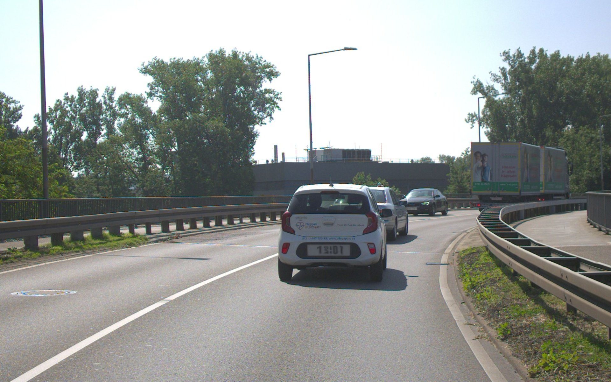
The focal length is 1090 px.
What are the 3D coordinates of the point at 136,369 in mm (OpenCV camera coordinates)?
(-1319, 1428, 8605)

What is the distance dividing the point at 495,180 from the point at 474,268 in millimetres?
38060

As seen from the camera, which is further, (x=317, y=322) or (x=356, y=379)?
(x=317, y=322)

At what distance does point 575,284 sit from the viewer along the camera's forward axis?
9.44 m

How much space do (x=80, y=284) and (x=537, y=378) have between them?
869cm

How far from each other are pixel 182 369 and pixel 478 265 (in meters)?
9.86

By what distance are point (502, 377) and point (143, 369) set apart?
9.12 ft

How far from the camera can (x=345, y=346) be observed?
9.86 meters

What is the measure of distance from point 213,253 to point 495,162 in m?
34.3

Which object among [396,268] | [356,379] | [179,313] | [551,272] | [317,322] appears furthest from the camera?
[396,268]

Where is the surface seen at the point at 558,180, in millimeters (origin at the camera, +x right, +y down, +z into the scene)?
(14640, -350, 62484)

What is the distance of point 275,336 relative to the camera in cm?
1038

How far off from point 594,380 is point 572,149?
60383 mm

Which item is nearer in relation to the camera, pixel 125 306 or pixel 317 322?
pixel 317 322

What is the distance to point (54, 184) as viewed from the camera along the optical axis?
30.8 meters

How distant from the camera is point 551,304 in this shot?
1166cm

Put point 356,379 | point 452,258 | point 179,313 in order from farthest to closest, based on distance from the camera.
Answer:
point 452,258 > point 179,313 > point 356,379

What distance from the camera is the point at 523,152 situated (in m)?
53.6

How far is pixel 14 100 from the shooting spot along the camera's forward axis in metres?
29.3

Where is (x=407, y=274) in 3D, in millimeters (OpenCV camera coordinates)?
(1690, 1412, 17702)

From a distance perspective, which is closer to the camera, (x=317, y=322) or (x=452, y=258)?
(x=317, y=322)

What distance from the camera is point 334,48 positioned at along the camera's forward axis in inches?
2263

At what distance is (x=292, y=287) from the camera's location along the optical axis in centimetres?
1554
